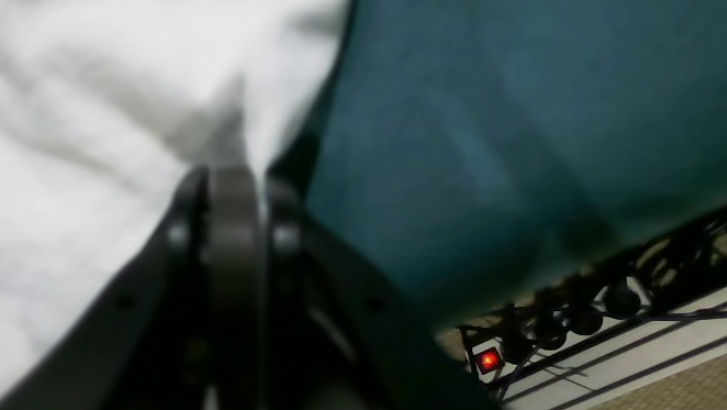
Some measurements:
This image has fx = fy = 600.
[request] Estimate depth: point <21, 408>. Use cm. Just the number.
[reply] 5.7
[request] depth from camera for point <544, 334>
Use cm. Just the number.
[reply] 76.0
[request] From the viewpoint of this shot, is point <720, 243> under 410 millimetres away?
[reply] No
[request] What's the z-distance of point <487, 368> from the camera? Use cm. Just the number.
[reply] 77.3
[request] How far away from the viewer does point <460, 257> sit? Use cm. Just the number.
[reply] 11.8
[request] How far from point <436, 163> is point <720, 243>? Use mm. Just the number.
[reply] 697
